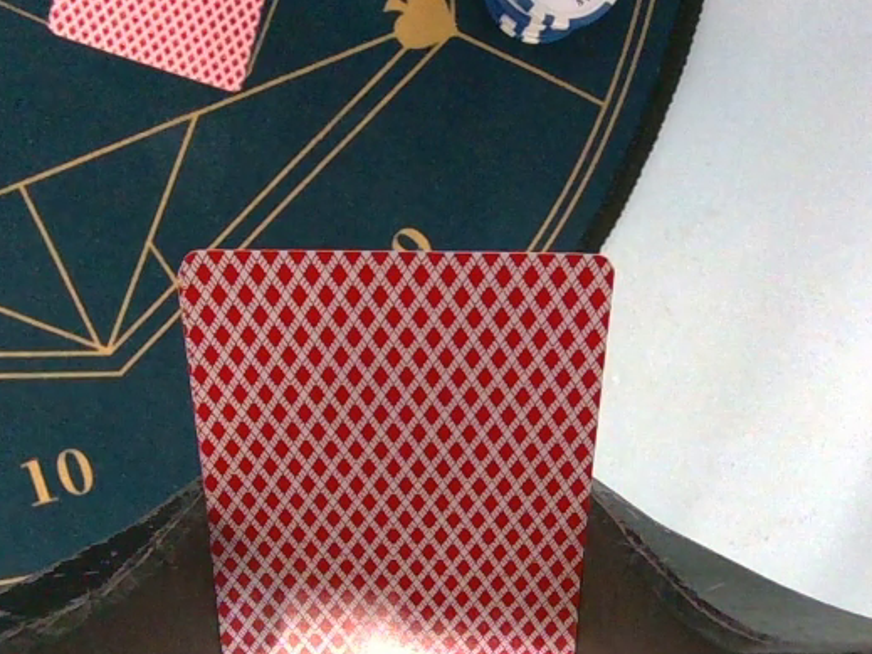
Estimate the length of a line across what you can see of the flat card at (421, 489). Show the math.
Real span ≈ 6.1 cm
Edges: (204, 488), (589, 491)
Span in pixels = √((589 - 204)² + (491 - 488)²) = 385 px
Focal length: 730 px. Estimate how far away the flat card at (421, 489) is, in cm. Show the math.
Distance = focal length · real span / span in pixels = 730 · 6.1 / 385 = 11.6 cm
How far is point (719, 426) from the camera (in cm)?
28.4
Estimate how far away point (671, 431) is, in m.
0.282
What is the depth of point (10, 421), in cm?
24.5
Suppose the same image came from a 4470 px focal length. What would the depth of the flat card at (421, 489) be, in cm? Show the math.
Distance = focal length · real span / span in pixels = 4470 · 6.1 / 385 = 70.8 cm
